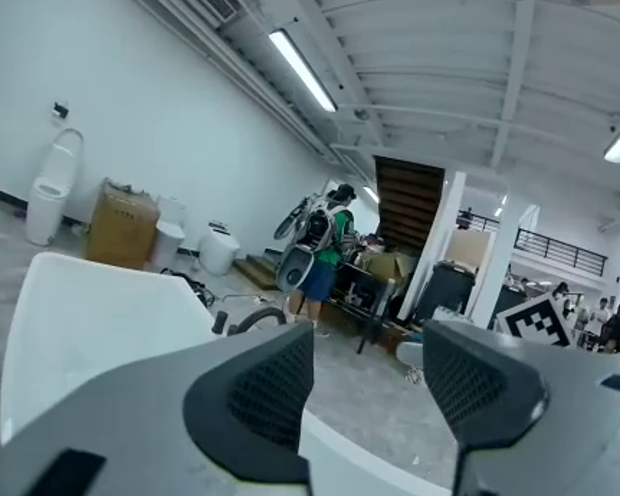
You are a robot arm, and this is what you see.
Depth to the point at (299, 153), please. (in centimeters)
403.5 cm
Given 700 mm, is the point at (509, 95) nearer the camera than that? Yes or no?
No
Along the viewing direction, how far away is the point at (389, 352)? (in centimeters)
246.2 cm
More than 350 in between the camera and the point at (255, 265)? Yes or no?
No
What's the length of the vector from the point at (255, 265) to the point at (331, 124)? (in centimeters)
277.7 cm
